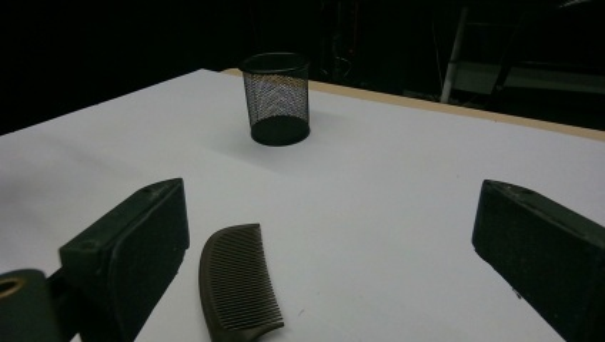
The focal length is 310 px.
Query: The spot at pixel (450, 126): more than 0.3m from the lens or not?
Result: Yes.
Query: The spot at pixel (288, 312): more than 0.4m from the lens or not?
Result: No.
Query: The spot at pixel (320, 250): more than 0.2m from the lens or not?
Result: Yes.
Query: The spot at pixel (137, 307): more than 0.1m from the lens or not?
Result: No.
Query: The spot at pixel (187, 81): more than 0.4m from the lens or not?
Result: Yes.
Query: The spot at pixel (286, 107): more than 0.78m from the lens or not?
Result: No.
